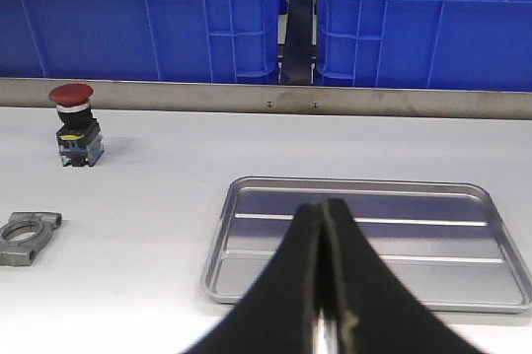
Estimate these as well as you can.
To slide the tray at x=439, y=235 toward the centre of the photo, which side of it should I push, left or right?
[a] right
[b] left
[a] right

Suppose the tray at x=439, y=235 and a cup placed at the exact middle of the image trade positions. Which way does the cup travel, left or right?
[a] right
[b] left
[a] right

